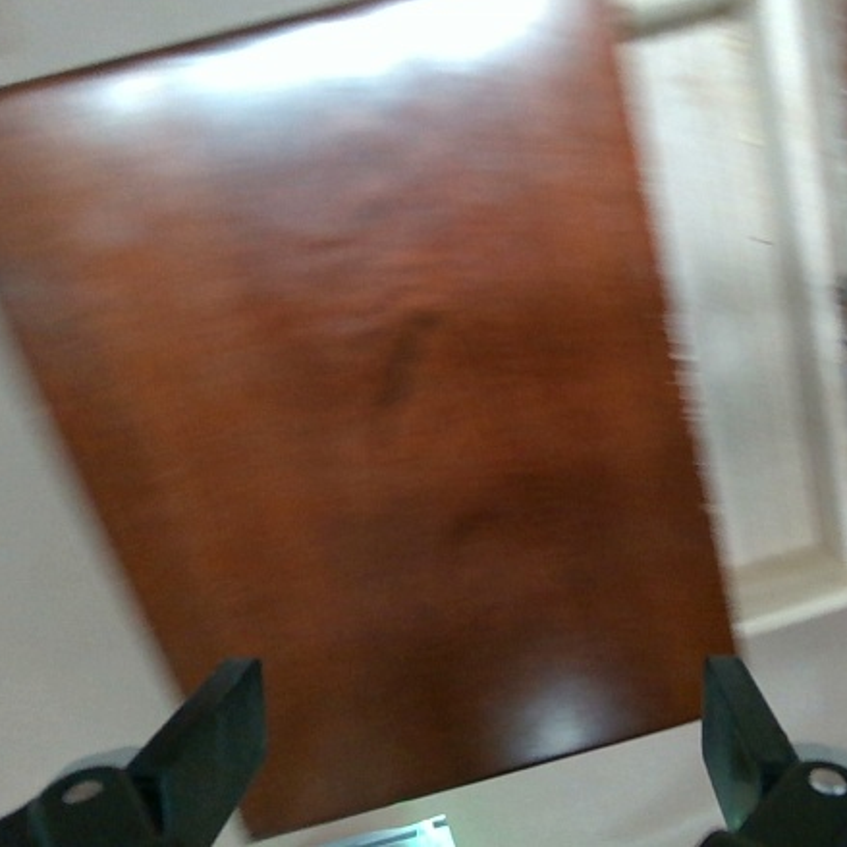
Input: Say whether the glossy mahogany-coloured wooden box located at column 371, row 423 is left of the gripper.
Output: Yes
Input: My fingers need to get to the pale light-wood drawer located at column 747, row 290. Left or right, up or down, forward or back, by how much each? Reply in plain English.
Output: That's 125 millimetres right, 96 millimetres up and 241 millimetres forward.
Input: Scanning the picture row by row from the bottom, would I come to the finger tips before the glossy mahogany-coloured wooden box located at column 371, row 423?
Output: Yes.
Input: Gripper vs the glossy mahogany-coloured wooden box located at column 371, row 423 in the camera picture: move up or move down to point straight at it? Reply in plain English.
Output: Shift up.
